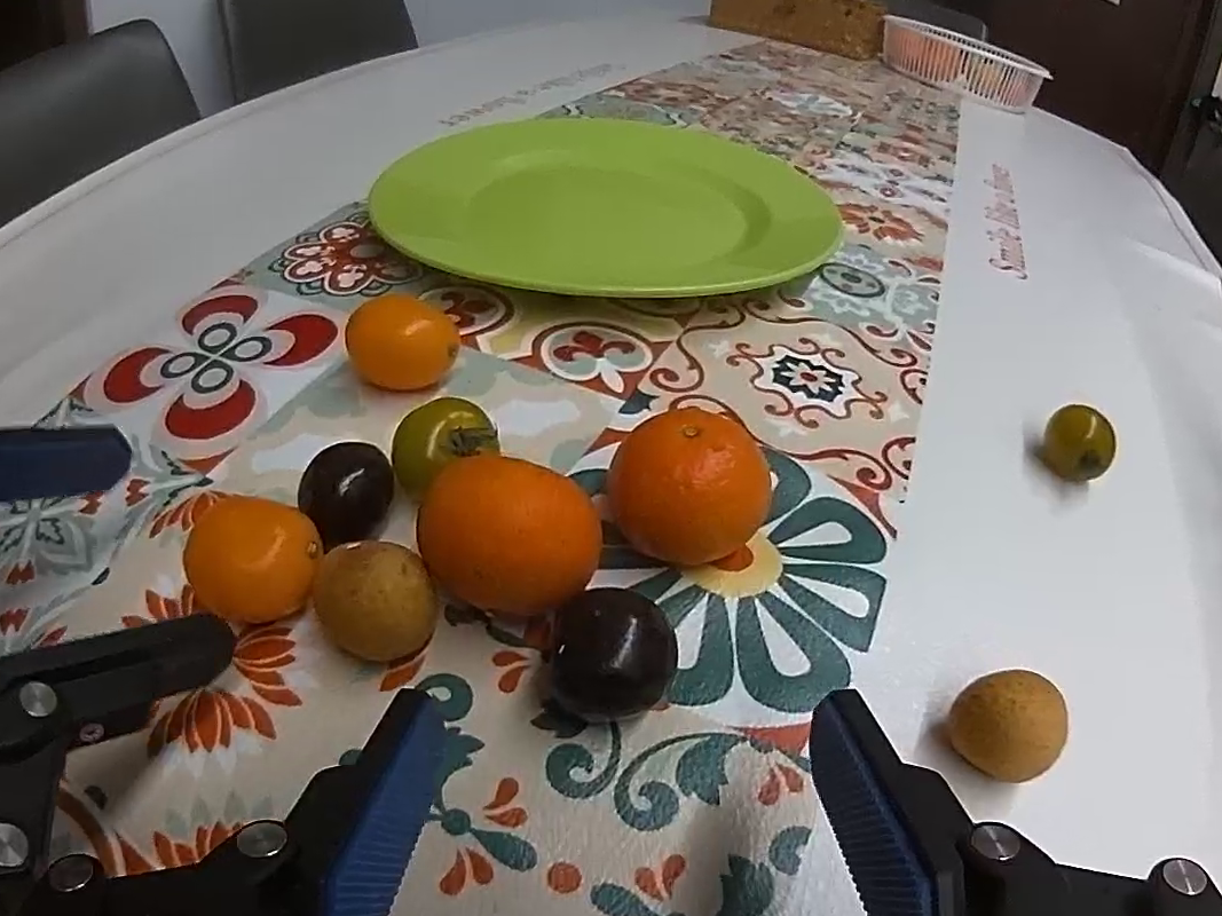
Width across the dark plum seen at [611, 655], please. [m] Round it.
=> 0.03 m
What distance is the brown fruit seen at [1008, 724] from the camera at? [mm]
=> 130 mm
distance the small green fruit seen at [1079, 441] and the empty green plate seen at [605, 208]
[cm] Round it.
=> 23 cm
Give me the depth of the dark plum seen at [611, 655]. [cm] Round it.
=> 14 cm
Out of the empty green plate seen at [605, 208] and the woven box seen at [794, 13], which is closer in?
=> The empty green plate
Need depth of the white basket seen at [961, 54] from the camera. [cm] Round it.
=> 72 cm
